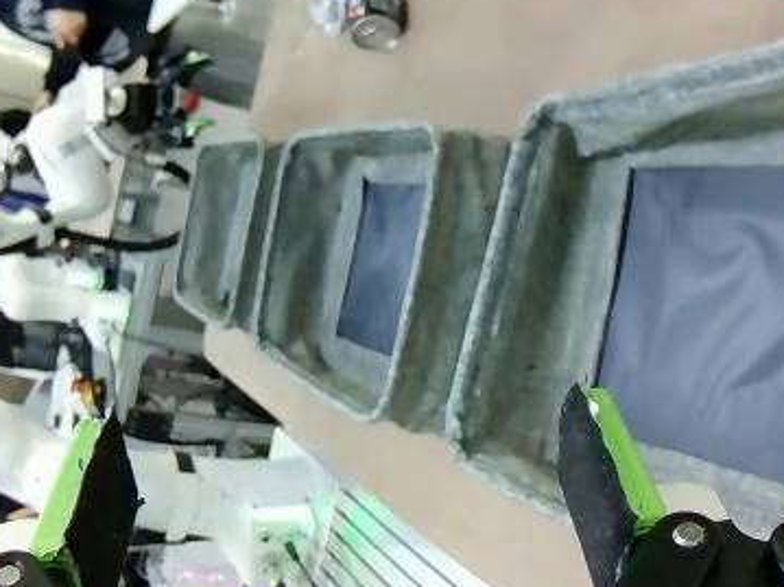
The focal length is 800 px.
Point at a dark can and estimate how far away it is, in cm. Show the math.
Position in the image: (374, 14)
Edges: (346, 0), (402, 0)
Span in the image = 402 - 346 = 56 px
Real span ≈ 6.0 cm
Distance from the camera = focal length × real span / span in the image = 800 × 6.0 / 56 = 85.7 cm
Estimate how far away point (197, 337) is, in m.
2.567
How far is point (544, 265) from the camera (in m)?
0.477
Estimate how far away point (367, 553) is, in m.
0.919
